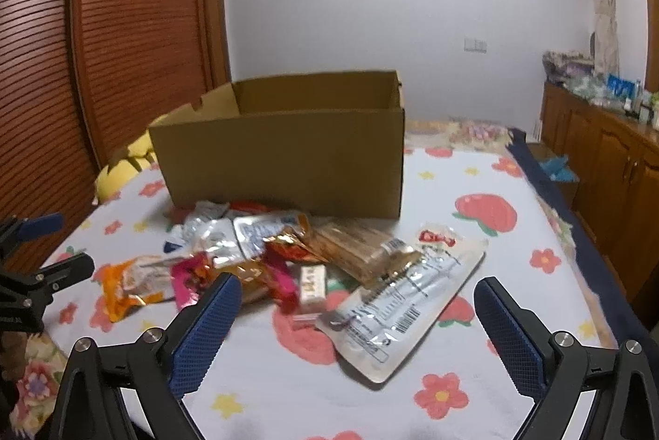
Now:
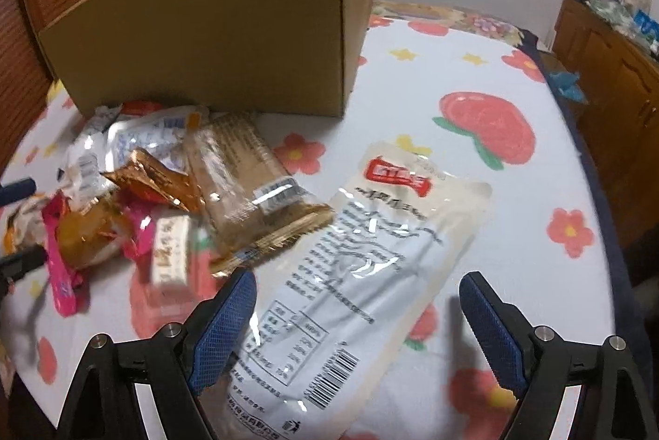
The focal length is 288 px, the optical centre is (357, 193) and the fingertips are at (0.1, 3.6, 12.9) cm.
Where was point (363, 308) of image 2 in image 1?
[422, 289]
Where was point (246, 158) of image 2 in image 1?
[365, 233]
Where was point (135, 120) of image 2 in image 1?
[257, 217]
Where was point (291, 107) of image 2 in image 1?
[368, 213]
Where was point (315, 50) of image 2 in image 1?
[388, 180]
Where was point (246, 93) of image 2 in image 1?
[339, 203]
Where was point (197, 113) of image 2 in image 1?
[303, 215]
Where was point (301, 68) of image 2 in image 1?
[378, 190]
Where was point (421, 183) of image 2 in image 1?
[450, 241]
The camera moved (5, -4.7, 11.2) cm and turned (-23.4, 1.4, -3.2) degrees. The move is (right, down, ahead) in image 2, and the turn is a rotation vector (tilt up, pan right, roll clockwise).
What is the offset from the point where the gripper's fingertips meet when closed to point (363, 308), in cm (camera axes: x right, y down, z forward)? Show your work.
Same point in image 1: (422, 289)
Lens distortion: too large to triangulate
Depth ≈ 11.5 cm
Right of the camera ≈ 0.2 cm
Down from the camera ≈ 4.9 cm
From the fingertips = (right, down, depth) - fingertips = (0.2, 4.9, 11.5) - (0.1, 3.6, 12.9) = (0.1, 1.3, -1.4) cm
Would closing now pinch that exact spot? yes
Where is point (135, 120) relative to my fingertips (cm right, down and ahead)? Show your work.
Same point in image 1: (257, 217)
Lens distortion: too large to triangulate
Depth ≈ 16.2 cm
Right of the camera ≈ -16.6 cm
Down from the camera ≈ -5.4 cm
From the fingertips = (right, down, depth) - fingertips = (-16.6, -5.4, 16.2) - (0.1, 3.6, 12.9) = (-16.7, -9.0, 3.3) cm
Would closing now pinch that exact spot? no
